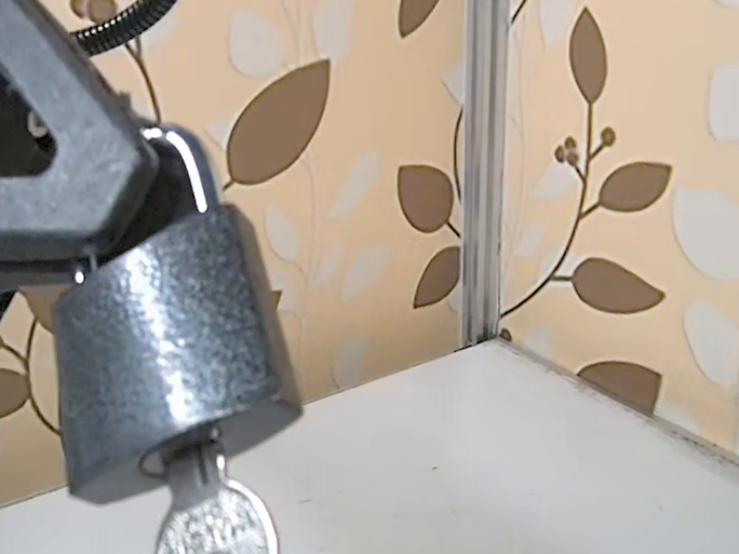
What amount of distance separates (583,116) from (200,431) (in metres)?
0.783

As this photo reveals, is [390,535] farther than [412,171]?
No

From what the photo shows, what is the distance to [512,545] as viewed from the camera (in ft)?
1.976

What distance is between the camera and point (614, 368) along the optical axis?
2.766 ft

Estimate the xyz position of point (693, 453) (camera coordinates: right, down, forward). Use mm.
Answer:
(277, 151, 721)

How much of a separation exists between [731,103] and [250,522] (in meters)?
0.694

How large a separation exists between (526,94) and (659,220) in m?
0.201

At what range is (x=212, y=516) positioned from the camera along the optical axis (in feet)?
0.283

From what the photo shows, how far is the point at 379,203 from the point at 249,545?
0.805 meters

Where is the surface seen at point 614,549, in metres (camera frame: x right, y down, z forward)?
(0.180, 0.199, 0.602)

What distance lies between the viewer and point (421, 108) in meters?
0.881

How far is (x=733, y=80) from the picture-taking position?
2.254 feet

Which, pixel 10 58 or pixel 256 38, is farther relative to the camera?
pixel 256 38

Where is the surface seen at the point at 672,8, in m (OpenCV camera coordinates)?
(0.247, -0.214, 0.716)

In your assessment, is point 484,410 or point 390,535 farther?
point 484,410

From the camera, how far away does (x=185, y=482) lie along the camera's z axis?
0.088 meters

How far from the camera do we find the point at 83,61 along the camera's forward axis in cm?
11.4

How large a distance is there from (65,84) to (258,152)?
0.683m

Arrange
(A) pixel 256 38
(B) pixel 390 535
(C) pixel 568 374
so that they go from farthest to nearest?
(C) pixel 568 374 → (A) pixel 256 38 → (B) pixel 390 535

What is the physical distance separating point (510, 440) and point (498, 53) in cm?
40.6

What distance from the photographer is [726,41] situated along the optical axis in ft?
2.247

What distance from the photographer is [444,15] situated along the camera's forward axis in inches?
34.09

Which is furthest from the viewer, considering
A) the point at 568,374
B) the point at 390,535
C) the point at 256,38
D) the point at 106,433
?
the point at 568,374
